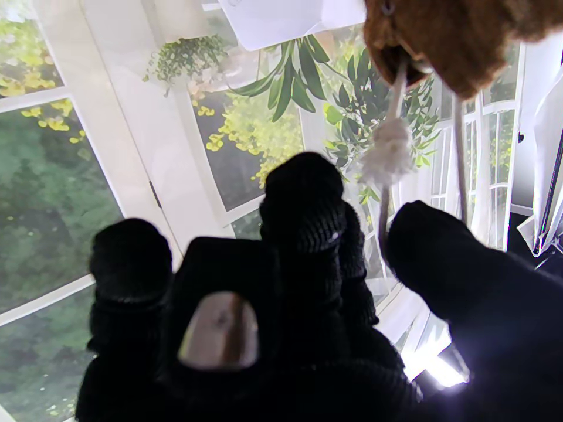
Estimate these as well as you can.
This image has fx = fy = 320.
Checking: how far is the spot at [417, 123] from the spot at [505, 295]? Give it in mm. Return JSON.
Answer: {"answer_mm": 713}
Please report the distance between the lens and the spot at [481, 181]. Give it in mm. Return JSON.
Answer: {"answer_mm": 883}
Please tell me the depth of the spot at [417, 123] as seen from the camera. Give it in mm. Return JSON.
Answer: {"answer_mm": 702}
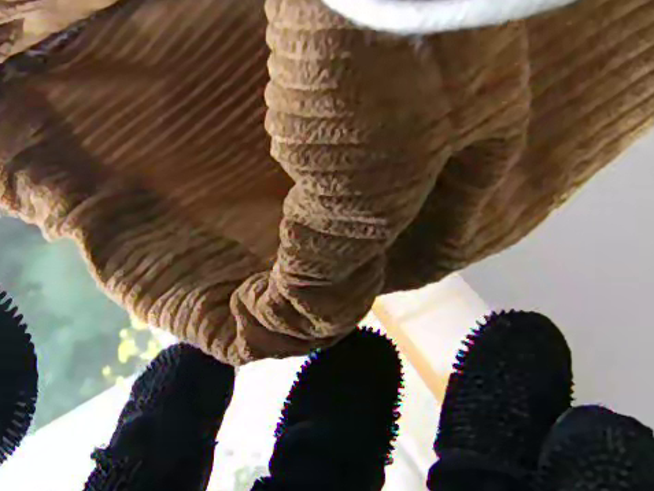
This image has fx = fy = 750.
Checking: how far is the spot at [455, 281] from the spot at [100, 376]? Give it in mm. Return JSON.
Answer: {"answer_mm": 266}
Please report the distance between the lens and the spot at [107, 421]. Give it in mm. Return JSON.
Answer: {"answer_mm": 499}
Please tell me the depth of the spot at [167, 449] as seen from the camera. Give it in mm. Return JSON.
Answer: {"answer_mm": 107}
